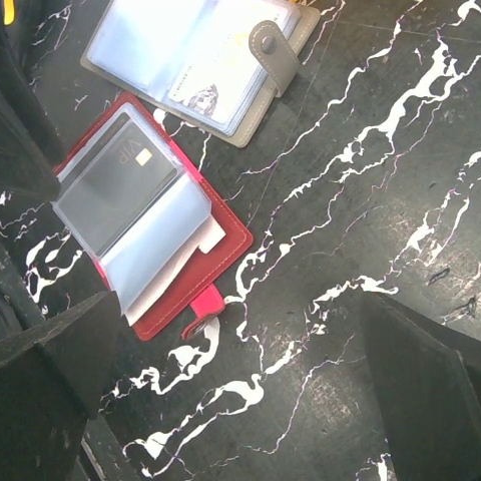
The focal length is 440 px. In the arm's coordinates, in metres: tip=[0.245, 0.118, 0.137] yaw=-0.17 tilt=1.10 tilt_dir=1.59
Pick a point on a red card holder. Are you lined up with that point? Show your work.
Red card holder: pixel (191, 288)
Spot straight below the gripper: (301, 309)
Gap right in the picture ~ -0.072 m
Gap up in the picture ~ 0.016 m
Picture right, in the arm's axes = (cos(yaw), sin(yaw)) = (cos(-0.17), sin(-0.17)) = (0.986, -0.169)
Picture up, in the arm's axes = (-sin(yaw), cos(yaw)) = (0.169, 0.986)
Move = gap right * picture right + gap up * picture up = -0.072 * (0.986, -0.169) + 0.016 * (0.169, 0.986) = (-0.068, 0.028) m
New position = tip + move = (0.245, 0.118) + (-0.068, 0.028) = (0.177, 0.146) m
Length of the move = sqrt((-0.068)**2 + 0.028**2) = 0.074 m
Lined up (within 0.02 m)? 0.074 >= 0.02, so no
